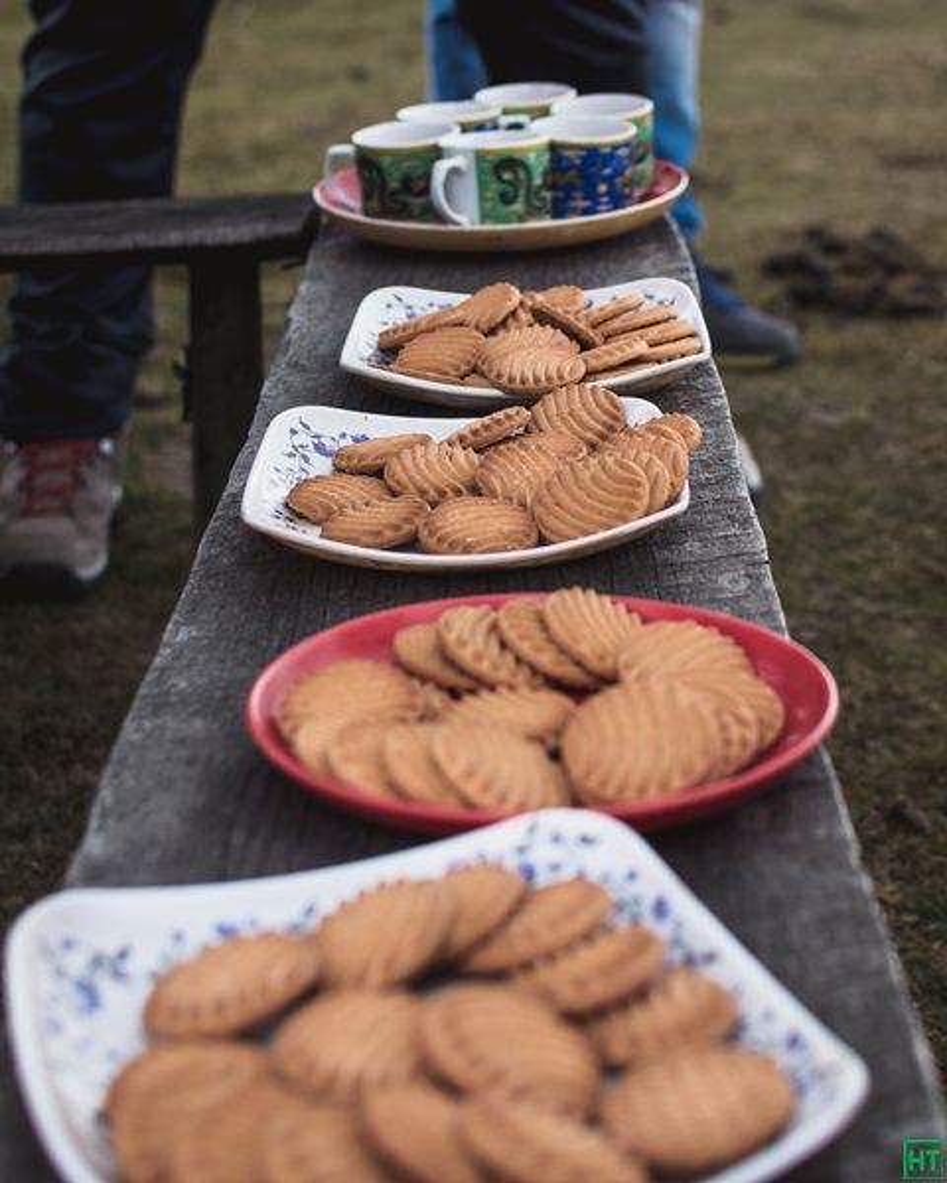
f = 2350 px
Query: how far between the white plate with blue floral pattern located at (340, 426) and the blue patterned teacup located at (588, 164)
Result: It's about 0.37 m.
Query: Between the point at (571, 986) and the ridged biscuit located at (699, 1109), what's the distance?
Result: Just about 0.07 m.
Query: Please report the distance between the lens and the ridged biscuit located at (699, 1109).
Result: 0.78 m, roughly.
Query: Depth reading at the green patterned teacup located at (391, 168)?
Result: Roughly 1.45 m from the viewpoint.
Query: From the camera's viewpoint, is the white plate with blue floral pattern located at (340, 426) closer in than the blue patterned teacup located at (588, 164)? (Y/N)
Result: Y.
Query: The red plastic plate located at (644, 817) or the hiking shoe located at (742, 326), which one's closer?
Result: the red plastic plate
